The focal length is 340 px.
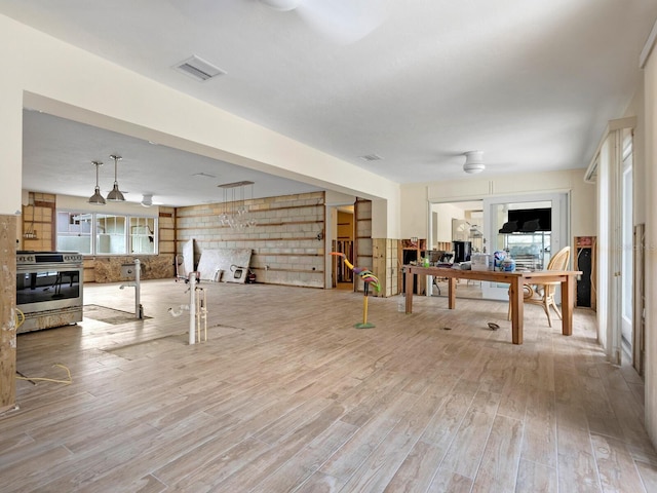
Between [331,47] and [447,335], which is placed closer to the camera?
[331,47]

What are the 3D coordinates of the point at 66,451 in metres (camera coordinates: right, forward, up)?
(-1.44, 1.86, -1.13)

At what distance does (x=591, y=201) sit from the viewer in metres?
6.20

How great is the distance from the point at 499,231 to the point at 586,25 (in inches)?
210

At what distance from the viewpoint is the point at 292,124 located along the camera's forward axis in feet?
13.8

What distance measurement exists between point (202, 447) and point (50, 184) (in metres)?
9.16

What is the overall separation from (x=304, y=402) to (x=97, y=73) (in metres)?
3.07

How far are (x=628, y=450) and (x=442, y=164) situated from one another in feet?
16.5

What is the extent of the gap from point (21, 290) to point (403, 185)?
7.19 meters

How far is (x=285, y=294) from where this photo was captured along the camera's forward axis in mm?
8195

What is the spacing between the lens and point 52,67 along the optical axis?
8.23 ft

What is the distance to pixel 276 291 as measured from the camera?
8.80 metres

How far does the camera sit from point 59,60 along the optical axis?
254 cm

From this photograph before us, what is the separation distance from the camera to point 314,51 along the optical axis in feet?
8.65

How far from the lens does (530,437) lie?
78.9 inches

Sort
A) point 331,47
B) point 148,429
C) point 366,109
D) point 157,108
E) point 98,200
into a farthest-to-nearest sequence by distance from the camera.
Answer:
point 98,200 → point 366,109 → point 157,108 → point 331,47 → point 148,429

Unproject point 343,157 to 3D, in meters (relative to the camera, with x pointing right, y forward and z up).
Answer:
(0.25, 5.74, 1.51)

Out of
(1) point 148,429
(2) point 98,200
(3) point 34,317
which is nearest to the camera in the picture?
(1) point 148,429

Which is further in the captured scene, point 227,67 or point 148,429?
point 227,67

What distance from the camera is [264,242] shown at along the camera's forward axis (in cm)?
1069

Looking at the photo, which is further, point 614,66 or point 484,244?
point 484,244

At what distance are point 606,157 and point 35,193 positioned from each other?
1264cm

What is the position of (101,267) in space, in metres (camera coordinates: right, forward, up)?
(-7.12, 10.60, -0.66)
